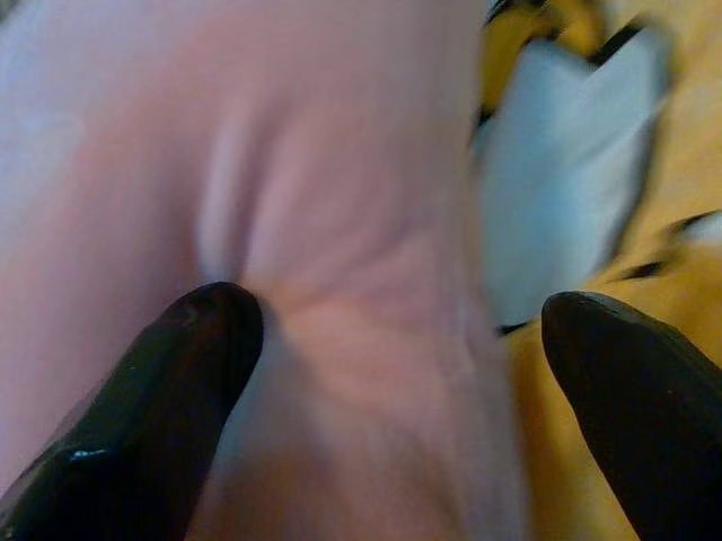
What's the distance between the spot at pixel x=317, y=300 and the spot at pixel x=196, y=352 in cm? Number only. 3.5
Can you measure the spot at pixel x=255, y=224 to the spot at pixel x=426, y=308 in cm? Number only. 4.3
what's the real distance the spot at pixel x=357, y=294 to the spot at pixel x=279, y=222
I need it in cm. Number only. 2.3
For this photo, is the spot at pixel x=279, y=222 or the spot at pixel x=196, y=352 closer to the camera? spot at pixel x=196, y=352
Report the depth value at the spot at pixel x=357, y=294. I need it in cm. Number only. 10.3
Can you tell how far the spot at pixel x=255, y=224 is from the camera in cm? Number only. 10.0
Guess how far the spot at pixel x=426, y=308 is from the lens. I need it in cm. Number only. 10.5
Find the distance between the spot at pixel x=449, y=366 and the camera. I need it in cm. Number only. 10.2
